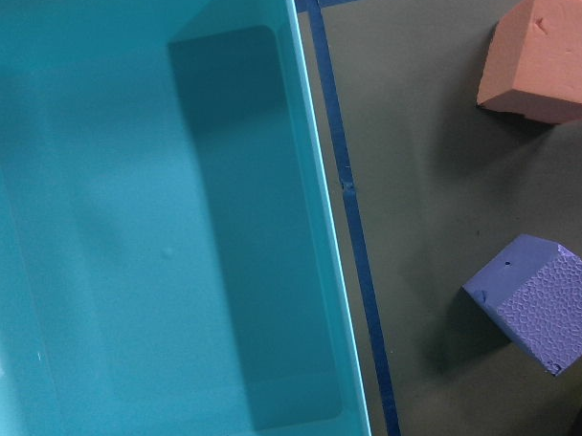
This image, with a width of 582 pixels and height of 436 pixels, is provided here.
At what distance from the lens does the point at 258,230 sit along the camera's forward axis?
335 mm

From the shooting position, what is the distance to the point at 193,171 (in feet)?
1.09

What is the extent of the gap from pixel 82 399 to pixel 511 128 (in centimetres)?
38.7

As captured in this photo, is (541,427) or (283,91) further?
(541,427)

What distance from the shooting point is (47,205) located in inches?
13.20

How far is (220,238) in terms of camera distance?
1.102 feet

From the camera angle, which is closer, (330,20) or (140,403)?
(330,20)

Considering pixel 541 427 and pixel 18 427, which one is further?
pixel 541 427

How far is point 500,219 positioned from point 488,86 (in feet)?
0.32

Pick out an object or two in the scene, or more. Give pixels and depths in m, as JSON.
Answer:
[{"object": "pebbled purple cube", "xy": [534, 301], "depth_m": 0.281}]

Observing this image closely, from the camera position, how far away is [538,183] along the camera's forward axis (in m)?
0.33

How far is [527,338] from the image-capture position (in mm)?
284

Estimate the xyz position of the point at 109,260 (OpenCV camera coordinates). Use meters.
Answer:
(-0.138, 0.032, 0.339)

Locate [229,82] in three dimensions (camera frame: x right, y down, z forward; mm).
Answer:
(-45, -99, 325)

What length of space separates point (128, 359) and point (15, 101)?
0.21 meters

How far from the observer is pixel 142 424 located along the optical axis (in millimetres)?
351

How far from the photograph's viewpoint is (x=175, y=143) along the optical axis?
0.33 m

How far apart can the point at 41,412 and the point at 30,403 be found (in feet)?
0.04
